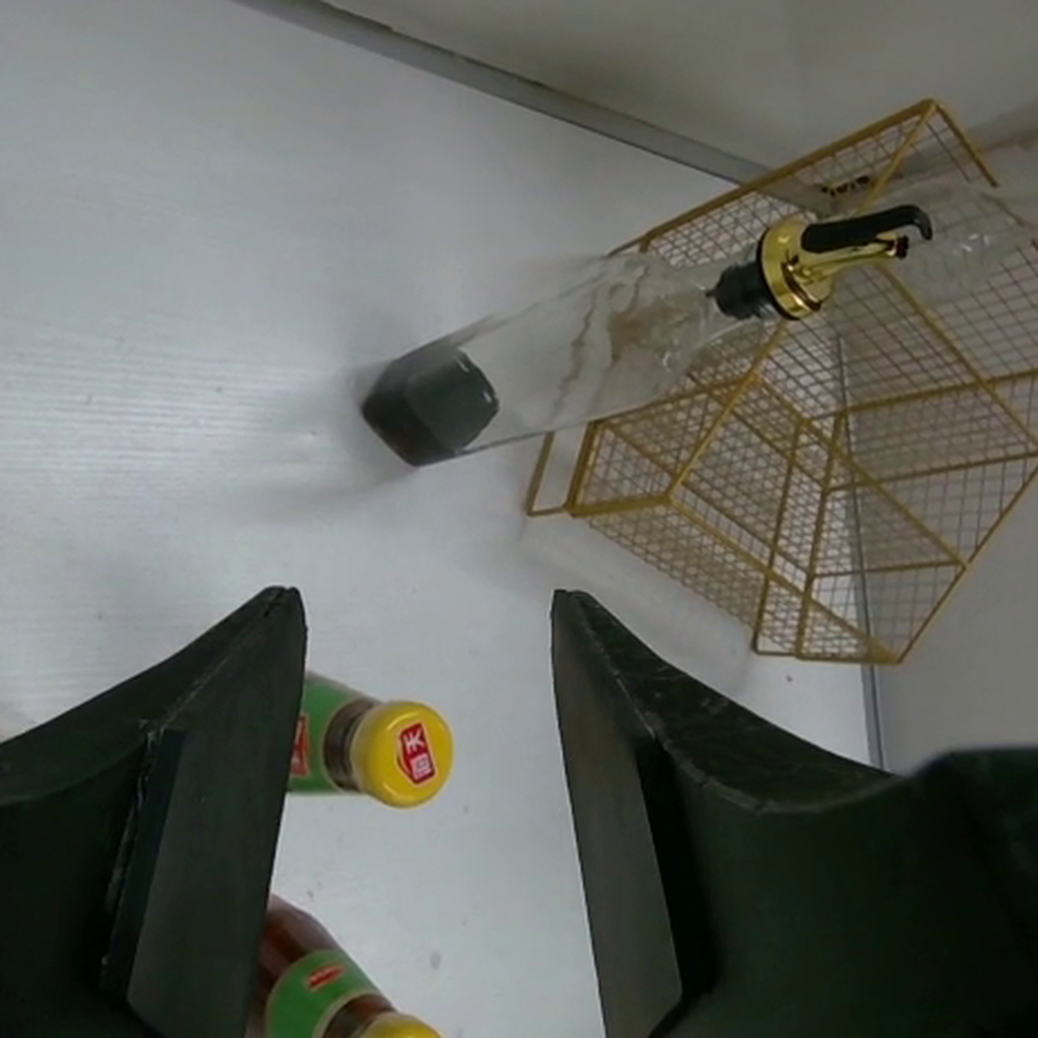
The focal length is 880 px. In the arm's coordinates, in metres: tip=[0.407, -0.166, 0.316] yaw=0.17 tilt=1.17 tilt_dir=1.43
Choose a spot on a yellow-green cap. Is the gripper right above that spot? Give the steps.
Yellow-green cap: pixel (402, 747)
Spot straight below the gripper: (51, 649)
Gap right in the picture: about 0.068 m
Gap up in the picture: about -0.033 m
Picture right, in the arm's axes = (cos(yaw), sin(yaw)) = (cos(0.17), sin(0.17)) = (0.986, 0.169)
Picture up, in the arm's axes = (-sin(yaw), cos(yaw)) = (-0.169, 0.986)
Move = gap right * picture right + gap up * picture up = 0.068 * (0.986, 0.169) + (-0.033) * (-0.169, 0.986) = (0.073, -0.021) m
New position = tip + move = (0.407, -0.166) + (0.073, -0.021) = (0.480, -0.187) m
Distance to move = sqrt(0.073^2 + (-0.021)^2) = 0.076 m
Lined up (within 0.02 m)? 0.076 >= 0.02, so no
